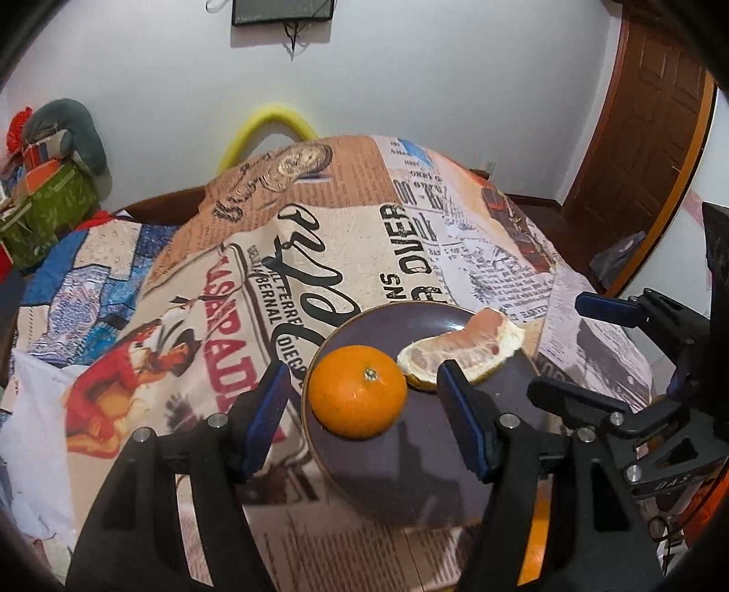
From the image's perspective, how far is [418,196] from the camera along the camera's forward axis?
42.8 centimetres

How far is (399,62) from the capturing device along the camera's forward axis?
3.086ft

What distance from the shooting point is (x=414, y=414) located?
0.636ft

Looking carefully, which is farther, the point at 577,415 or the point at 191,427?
the point at 191,427

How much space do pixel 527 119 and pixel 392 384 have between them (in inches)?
73.13

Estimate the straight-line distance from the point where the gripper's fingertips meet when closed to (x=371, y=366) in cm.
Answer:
4.1

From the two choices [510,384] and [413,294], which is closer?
[510,384]

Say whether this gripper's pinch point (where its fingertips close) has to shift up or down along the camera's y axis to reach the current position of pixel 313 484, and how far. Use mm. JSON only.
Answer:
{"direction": "down", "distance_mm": 86}

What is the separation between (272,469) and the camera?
0.479 ft

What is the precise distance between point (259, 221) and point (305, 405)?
28.3cm

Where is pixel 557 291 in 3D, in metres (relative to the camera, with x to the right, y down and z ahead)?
(0.258, -0.003, 0.312)

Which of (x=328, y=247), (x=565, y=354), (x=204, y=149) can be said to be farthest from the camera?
(x=204, y=149)

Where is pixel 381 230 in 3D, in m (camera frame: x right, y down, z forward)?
(0.020, -0.080, 0.349)

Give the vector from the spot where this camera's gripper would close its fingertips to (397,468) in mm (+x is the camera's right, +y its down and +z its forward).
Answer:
(21, 84, 32)

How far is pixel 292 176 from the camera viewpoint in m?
0.408

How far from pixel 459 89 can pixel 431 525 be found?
1.585 meters

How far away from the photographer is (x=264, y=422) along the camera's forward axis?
0.079 m

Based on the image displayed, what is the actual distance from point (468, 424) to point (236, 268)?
299mm

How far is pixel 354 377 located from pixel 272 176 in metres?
0.386

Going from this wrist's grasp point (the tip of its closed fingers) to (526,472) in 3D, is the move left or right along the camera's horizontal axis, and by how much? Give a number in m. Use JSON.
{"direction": "right", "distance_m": 0.040}

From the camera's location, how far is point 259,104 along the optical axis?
946 millimetres

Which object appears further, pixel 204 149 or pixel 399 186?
pixel 204 149

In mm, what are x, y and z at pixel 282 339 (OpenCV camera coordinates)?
(-72, 39, 231)

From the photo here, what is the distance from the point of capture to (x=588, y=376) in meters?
0.219

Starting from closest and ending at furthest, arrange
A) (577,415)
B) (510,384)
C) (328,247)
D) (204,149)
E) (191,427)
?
(577,415) → (191,427) → (510,384) → (328,247) → (204,149)

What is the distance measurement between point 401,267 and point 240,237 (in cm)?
21.6

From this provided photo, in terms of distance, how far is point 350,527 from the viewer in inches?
5.08
